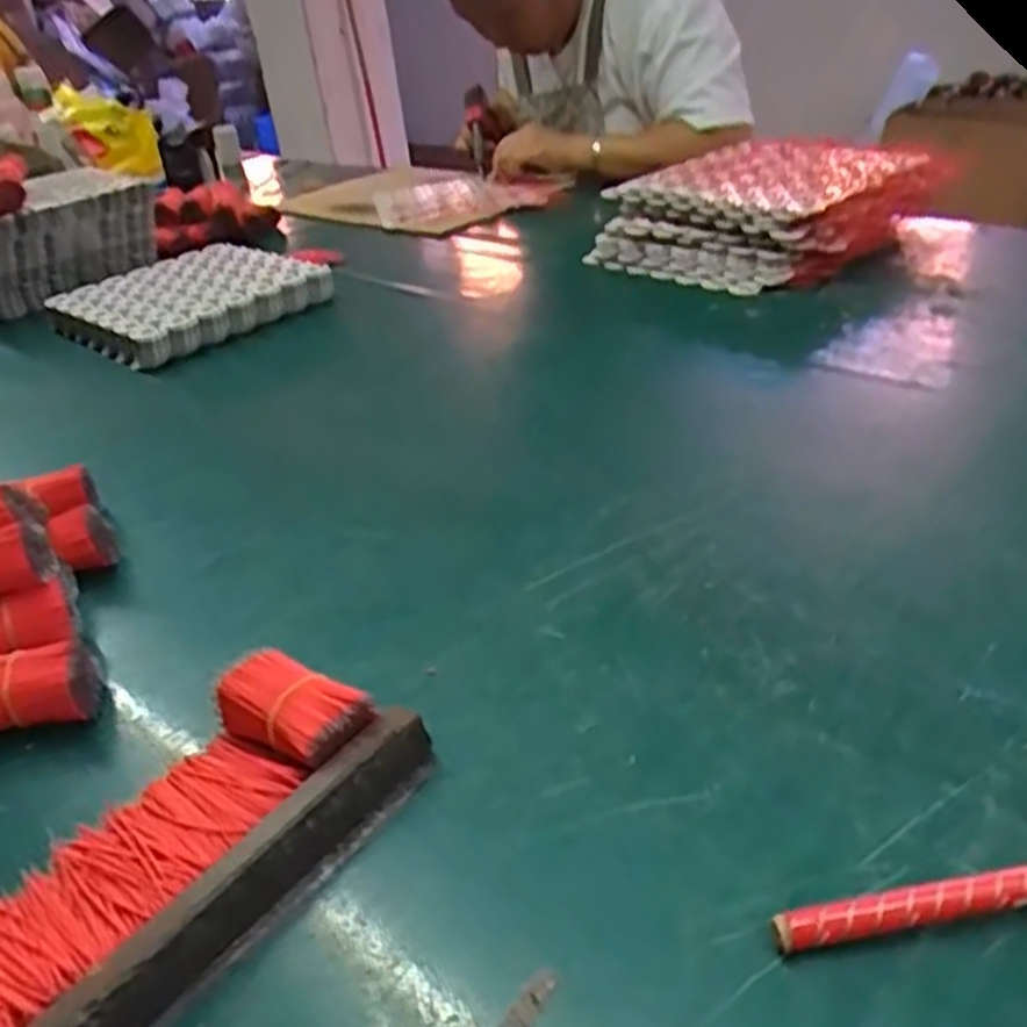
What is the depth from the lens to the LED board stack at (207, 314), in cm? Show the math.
Edges: (84, 344), (326, 265)
Real span across the view ≈ 26.3 cm
Span in pixels = √((326 − 84)² + (344 − 265)²) = 255 px
Focal length ≈ 890 px
Depth = focal length × real span / span in pixels = 890 × 26.3 / 255 = 91.8 cm
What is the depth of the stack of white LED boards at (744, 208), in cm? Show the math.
Edges: (602, 192), (922, 204)
Real span across the view ≈ 31.6 cm
Span in pixels = √((922 − 602)² + (204 − 192)²) = 320 px
Depth = focal length × real span / span in pixels = 890 × 31.6 / 320 = 87.9 cm
